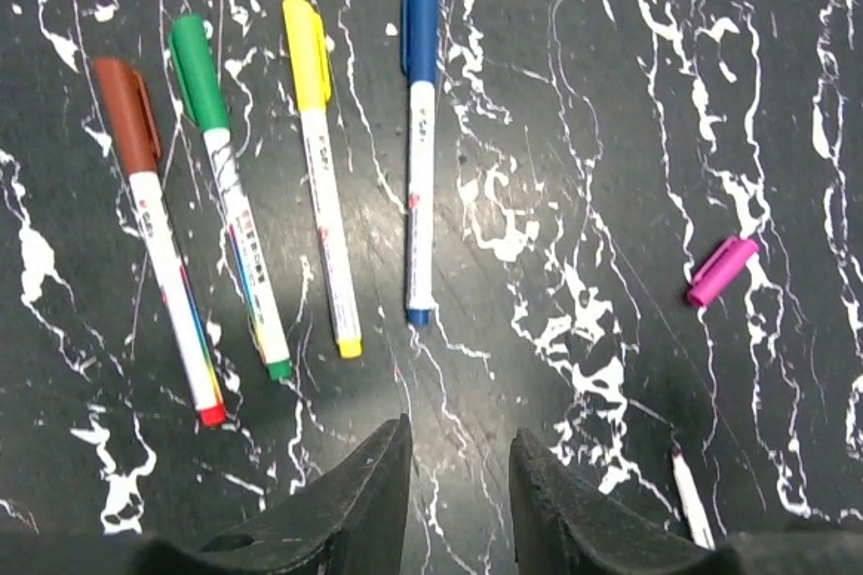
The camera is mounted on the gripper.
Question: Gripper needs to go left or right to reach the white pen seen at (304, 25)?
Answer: It's left for the white pen seen at (304, 25).

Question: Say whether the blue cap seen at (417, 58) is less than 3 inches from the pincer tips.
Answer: no

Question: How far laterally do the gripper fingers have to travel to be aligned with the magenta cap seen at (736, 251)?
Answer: That's 5.3 inches to the right.

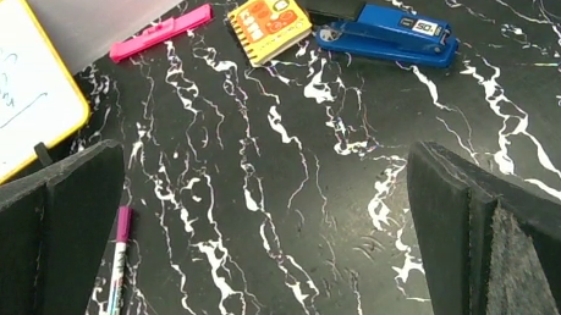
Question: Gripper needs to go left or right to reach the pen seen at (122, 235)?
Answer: It's left for the pen seen at (122, 235).

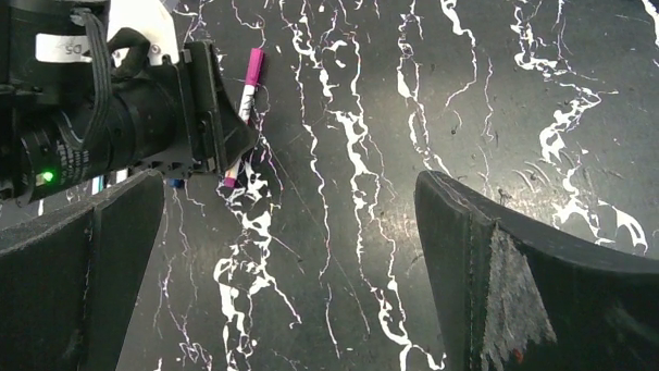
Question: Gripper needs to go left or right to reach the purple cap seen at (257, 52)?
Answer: It's left for the purple cap seen at (257, 52).

